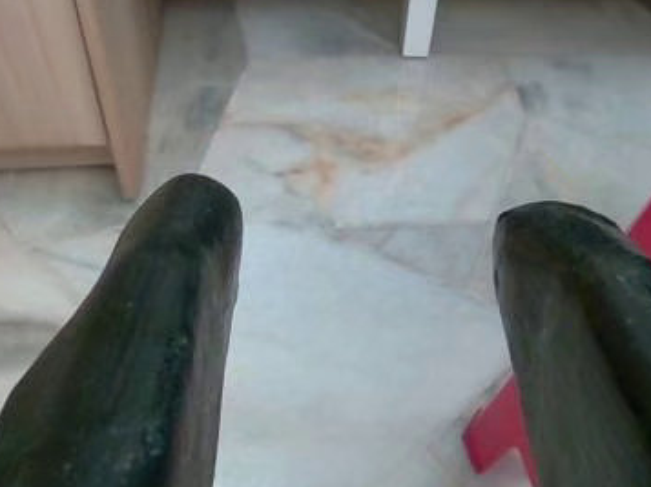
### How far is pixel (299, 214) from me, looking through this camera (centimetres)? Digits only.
85.8

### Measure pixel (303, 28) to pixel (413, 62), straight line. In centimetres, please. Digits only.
17.4

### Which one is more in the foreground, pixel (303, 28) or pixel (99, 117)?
pixel (99, 117)

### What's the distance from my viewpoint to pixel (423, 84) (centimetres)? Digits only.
101.2

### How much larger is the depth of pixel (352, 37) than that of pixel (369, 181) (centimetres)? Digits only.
17.8

